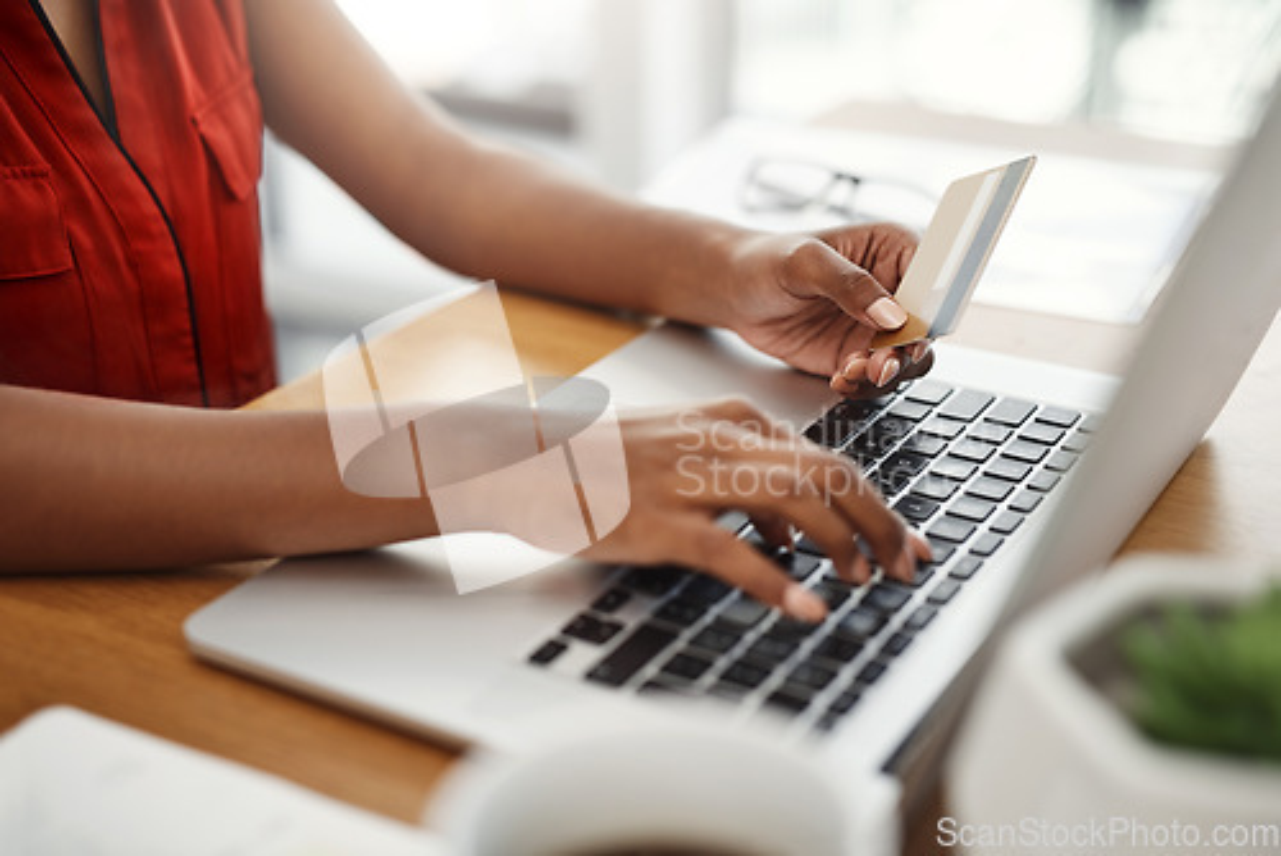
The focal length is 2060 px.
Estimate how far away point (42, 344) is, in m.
0.957
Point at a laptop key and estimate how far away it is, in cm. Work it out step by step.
Location: (631, 654)
Opposite edges: (593, 680), (672, 631)
Span in the image = sqrt((672 - 593)**2 + (680 - 631)**2) = 93 px
Real span ~ 3.2 cm
Distance = focal length * real span / span in the image = 2060 * 3.2 / 93 = 70.9 cm
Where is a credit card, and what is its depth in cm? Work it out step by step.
Location: (954, 252)
Opposite edges: (900, 344), (1026, 157)
Span in the image = sqrt((1026 - 900)**2 + (344 - 157)**2) = 225 px
Real span ~ 9.6 cm
Distance = focal length * real span / span in the image = 2060 * 9.6 / 225 = 87.9 cm
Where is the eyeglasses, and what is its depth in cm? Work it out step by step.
Location: (831, 193)
Opposite edges: (744, 180), (933, 206)
Span in the image = sqrt((933 - 744)**2 + (206 - 180)**2) = 191 px
Real span ~ 10.4 cm
Distance = focal length * real span / span in the image = 2060 * 10.4 / 191 = 112.2 cm
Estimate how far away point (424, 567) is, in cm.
76.3
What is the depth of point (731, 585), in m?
0.732
